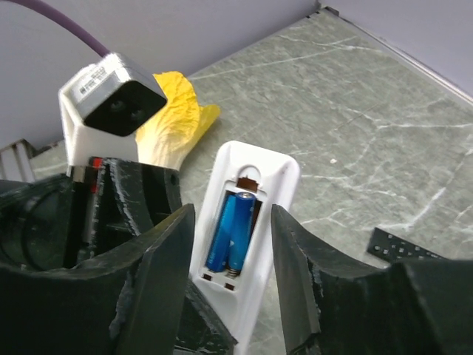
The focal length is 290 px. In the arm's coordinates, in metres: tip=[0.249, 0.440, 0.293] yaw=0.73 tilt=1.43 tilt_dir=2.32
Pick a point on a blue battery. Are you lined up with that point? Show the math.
Blue battery: at (240, 234)
Where the gripper would land if it went straight down: (232, 216)
Gap right in the image ≈ 0.005 m
Gap up in the image ≈ -0.008 m
Image right, in the arm's axes = (cos(yaw), sin(yaw)) = (cos(0.73), sin(0.73)) = (0.745, 0.667)
Image up, in the arm's axes = (-sin(yaw), cos(yaw)) = (-0.667, 0.745)
Move = gap right × image right + gap up × image up = 0.005 × (0.745, 0.667) + (-0.008) × (-0.667, 0.745) = (0.009, -0.003) m
Goal = tip + move = (0.249, 0.440) + (0.009, -0.003) = (0.258, 0.437) m
Distance to move = √(0.009² + (-0.003)²) = 0.009 m
Lined up (within 0.02 m)? 0.009 < 0.02, so yes
